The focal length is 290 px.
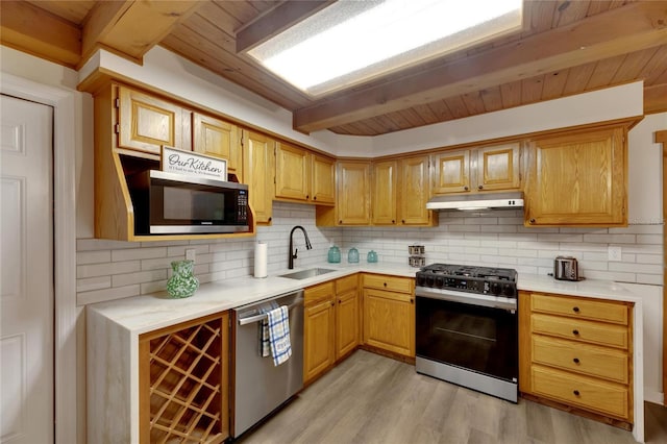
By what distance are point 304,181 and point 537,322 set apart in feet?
7.62

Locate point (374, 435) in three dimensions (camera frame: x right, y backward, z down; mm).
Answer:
(273, -1902, 1413)

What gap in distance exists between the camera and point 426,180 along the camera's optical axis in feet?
10.1

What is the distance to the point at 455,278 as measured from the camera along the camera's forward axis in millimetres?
2480

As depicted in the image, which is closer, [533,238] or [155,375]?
[155,375]

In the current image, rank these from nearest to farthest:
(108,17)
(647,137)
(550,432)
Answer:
(108,17)
(550,432)
(647,137)

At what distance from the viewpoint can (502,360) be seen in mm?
2291

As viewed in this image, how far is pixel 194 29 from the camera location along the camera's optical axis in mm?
1602

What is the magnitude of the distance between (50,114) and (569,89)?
352 centimetres

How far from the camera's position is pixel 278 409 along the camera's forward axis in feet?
7.01

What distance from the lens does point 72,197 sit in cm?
162

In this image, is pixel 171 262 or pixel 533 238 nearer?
pixel 171 262

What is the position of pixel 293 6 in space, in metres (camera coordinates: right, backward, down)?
(-0.19, -1.39, -1.04)

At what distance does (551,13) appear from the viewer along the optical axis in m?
1.47

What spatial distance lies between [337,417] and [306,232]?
1839mm

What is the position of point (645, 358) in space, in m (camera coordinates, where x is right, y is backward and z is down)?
(2.52, -2.32, 1.10)

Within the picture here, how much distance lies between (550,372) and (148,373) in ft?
8.84

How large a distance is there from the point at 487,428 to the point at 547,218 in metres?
1.71

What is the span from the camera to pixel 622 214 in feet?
7.15

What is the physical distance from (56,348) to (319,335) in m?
1.70

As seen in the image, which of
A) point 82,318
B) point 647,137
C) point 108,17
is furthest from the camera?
point 647,137

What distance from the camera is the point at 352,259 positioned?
3.54 meters

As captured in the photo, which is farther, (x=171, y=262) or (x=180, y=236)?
(x=171, y=262)
